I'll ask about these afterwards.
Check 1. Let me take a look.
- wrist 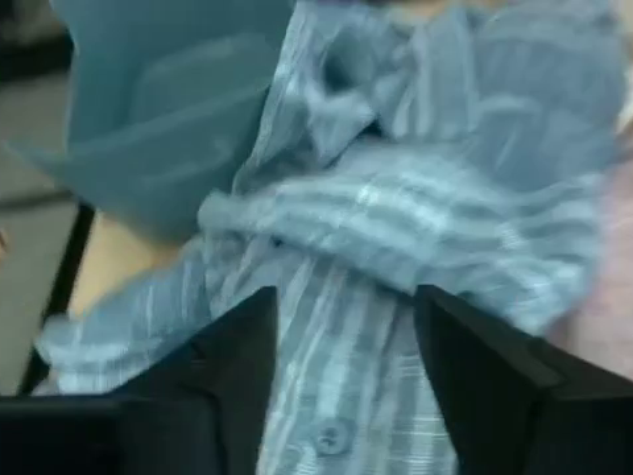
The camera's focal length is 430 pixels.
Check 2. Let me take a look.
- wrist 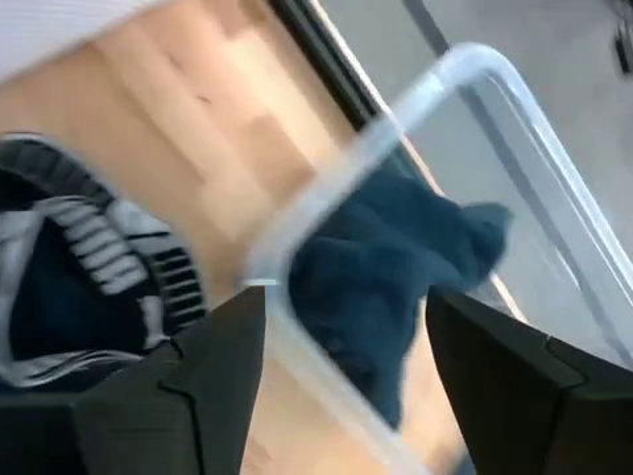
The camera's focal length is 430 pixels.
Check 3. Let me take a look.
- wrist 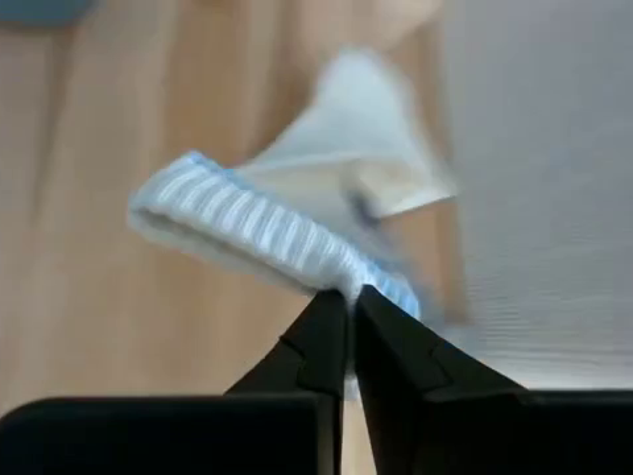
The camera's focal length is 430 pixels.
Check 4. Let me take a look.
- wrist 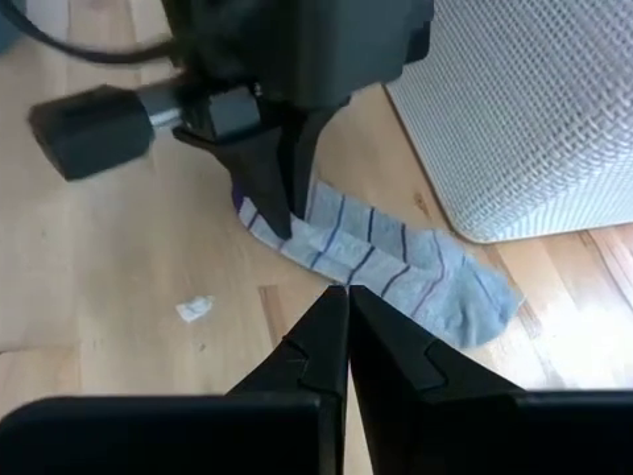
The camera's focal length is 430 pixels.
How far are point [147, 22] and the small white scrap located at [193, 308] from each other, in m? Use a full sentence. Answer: The vector from point [147, 22] to the small white scrap located at [193, 308] has a length of 0.216 metres.
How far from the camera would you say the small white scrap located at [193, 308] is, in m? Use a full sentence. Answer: Looking through the camera, the small white scrap located at [193, 308] is about 0.216 metres away.
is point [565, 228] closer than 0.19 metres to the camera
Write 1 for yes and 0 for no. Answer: 0
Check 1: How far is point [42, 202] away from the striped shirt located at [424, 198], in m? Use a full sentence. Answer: Measured point to point, point [42, 202] and the striped shirt located at [424, 198] are 0.340 metres apart.
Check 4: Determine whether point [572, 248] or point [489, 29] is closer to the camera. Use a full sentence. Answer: Of point [572, 248] and point [489, 29], the lower depth value goes to point [489, 29].
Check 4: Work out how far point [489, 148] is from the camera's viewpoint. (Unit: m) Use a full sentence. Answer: The depth of point [489, 148] is 0.251 metres.
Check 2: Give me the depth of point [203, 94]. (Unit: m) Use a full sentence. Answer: The camera is separated from point [203, 94] by 0.299 metres.
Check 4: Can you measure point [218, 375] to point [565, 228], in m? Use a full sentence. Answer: A straight line from point [218, 375] to point [565, 228] would be 0.270 metres long.
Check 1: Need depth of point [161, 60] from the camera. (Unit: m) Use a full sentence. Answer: Along the camera's viewing axis, point [161, 60] is 0.418 metres out.
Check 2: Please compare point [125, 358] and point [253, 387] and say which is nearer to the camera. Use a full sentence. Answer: Between point [253, 387] and point [125, 358], the nearer to the camera turns out to be point [253, 387].
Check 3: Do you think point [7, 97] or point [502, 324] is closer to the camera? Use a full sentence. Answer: Comparing point [7, 97] with point [502, 324], the nearer to the camera is point [7, 97].
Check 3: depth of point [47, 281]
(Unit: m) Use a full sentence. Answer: The scene depth at point [47, 281] is 0.173 metres.
